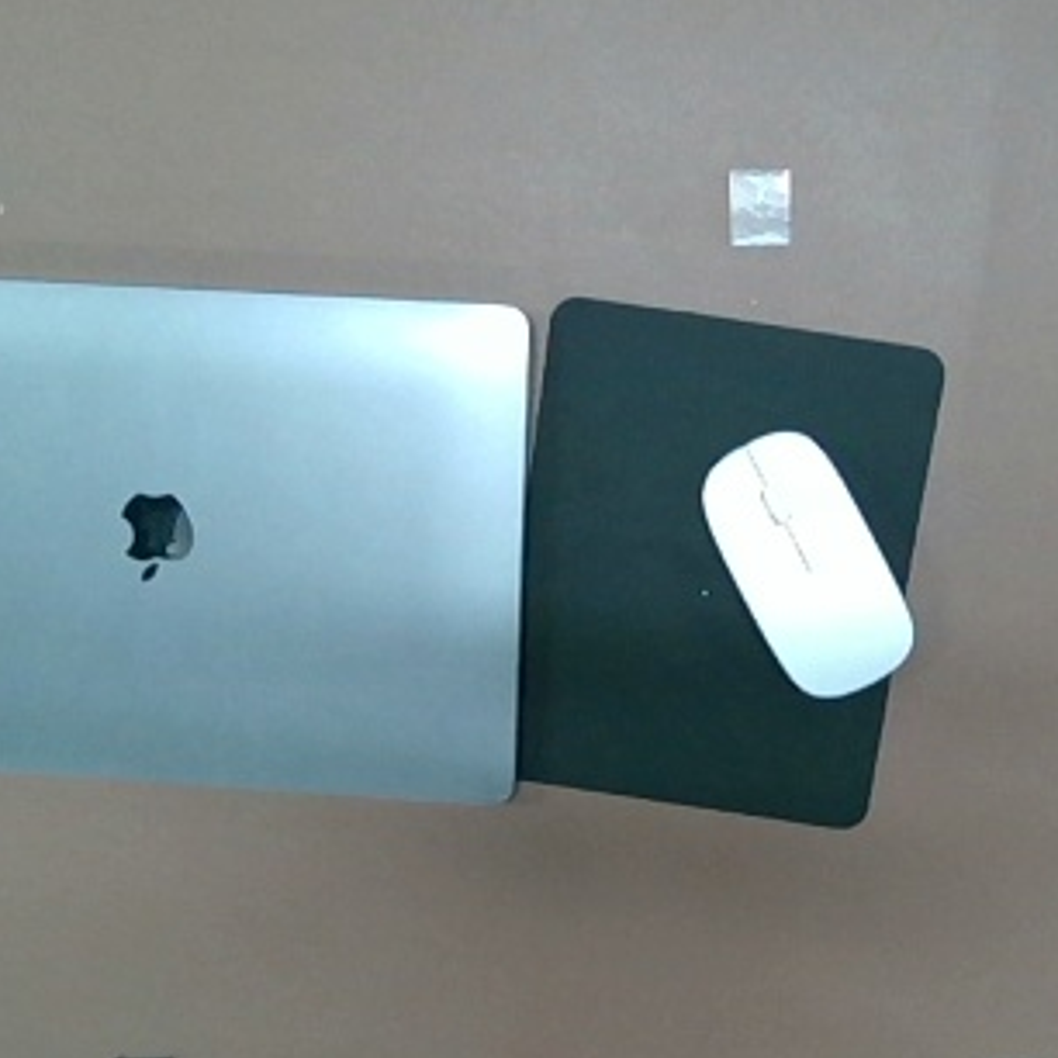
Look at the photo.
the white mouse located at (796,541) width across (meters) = 0.057
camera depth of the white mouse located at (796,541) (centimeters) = 53.8
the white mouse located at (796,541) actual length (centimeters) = 10.8
